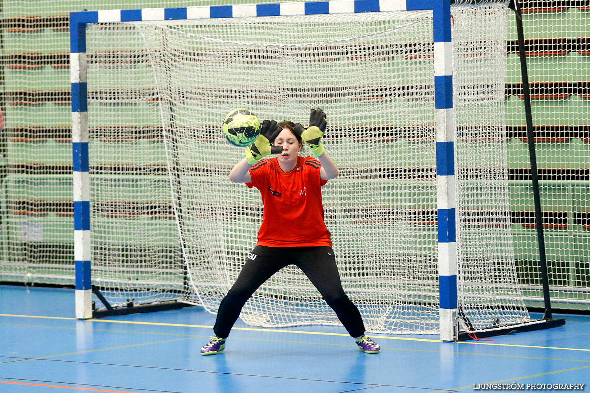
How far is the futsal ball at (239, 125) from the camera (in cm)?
1093.0
